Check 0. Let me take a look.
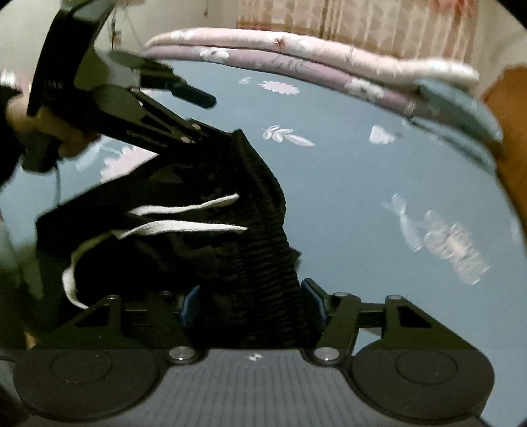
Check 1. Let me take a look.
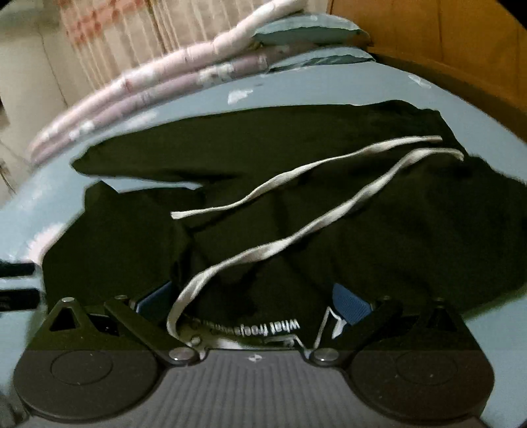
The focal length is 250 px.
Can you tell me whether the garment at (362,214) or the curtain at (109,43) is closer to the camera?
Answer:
the garment
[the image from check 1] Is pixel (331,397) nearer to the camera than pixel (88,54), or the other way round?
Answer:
pixel (331,397)
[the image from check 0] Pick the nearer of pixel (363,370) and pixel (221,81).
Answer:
pixel (363,370)
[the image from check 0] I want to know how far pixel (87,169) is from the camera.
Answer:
36.6 cm
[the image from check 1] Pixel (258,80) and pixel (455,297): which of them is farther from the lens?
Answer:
pixel (258,80)
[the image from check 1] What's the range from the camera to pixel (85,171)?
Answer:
48.6 cm
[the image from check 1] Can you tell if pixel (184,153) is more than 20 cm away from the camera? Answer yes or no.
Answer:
yes
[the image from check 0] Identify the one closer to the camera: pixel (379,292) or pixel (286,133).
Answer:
pixel (379,292)
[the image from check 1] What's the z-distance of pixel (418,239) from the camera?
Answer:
13.2 cm
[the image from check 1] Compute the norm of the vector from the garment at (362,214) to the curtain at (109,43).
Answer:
282.6 cm
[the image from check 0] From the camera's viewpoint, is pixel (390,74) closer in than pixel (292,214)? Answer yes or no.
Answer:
no
